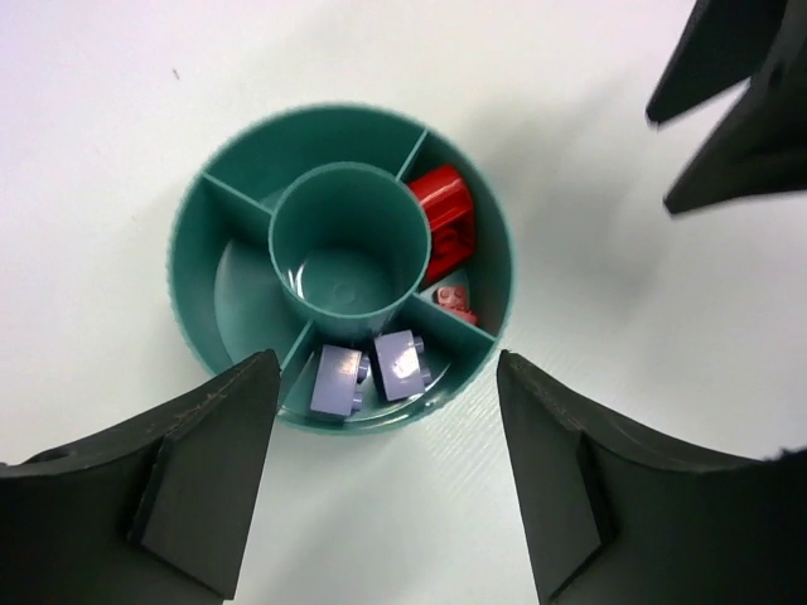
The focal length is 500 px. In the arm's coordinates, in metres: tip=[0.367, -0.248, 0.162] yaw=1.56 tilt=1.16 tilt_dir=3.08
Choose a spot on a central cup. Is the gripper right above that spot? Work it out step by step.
Central cup: pixel (348, 230)
Where the gripper would land: (371, 399)
Gap right in the picture ~ -0.014 m
Gap up in the picture ~ 0.086 m
Picture right, in the arm's axes = (cos(yaw), sin(yaw)) = (cos(1.56), sin(1.56)) = (0.011, 1.000)
Picture up, in the arm's axes = (-sin(yaw), cos(yaw)) = (-1.000, 0.011)
Move = gap right * picture right + gap up * picture up = -0.014 * (0.011, 1.000) + 0.086 * (-1.000, 0.011) = (-0.086, -0.013) m
New position = tip + move = (0.367, -0.248) + (-0.086, -0.013) = (0.281, -0.261) m
Distance to move = sqrt((-0.086)**2 + (-0.013)**2) = 0.087 m
Lined up (within 0.02 m)? 0.087 >= 0.02, so no
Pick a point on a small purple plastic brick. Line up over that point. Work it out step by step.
Small purple plastic brick: pixel (343, 371)
Where the gripper would land: (371, 399)
Gap right in the picture ~ -0.014 m
Gap up in the picture ~ 0.012 m
Picture right, in the arm's axes = (cos(yaw), sin(yaw)) = (cos(1.56), sin(1.56)) = (0.011, 1.000)
Picture up, in the arm's axes = (-sin(yaw), cos(yaw)) = (-1.000, 0.011)
Move = gap right * picture right + gap up * picture up = -0.014 * (0.011, 1.000) + 0.012 * (-1.000, 0.011) = (-0.012, -0.014) m
New position = tip + move = (0.367, -0.248) + (-0.012, -0.014) = (0.355, -0.262) m
Distance to move = sqrt((-0.012)**2 + (-0.014)**2) = 0.018 m
Lined up already (within 0.02 m)? 0.018 < 0.02, so yes
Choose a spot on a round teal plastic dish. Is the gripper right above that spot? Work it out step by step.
Round teal plastic dish: pixel (284, 217)
Where the gripper would land: (371, 399)
Gap right in the picture ~ -0.039 m
Gap up in the picture ~ 0.065 m
Picture right, in the arm's axes = (cos(yaw), sin(yaw)) = (cos(1.56), sin(1.56)) = (0.011, 1.000)
Picture up, in the arm's axes = (-sin(yaw), cos(yaw)) = (-1.000, 0.011)
Move = gap right * picture right + gap up * picture up = -0.039 * (0.011, 1.000) + 0.065 * (-1.000, 0.011) = (-0.065, -0.038) m
New position = tip + move = (0.367, -0.248) + (-0.065, -0.038) = (0.302, -0.286) m
Distance to move = sqrt((-0.065)**2 + (-0.038)**2) = 0.075 m
Lined up (within 0.02 m)? 0.075 >= 0.02, so no
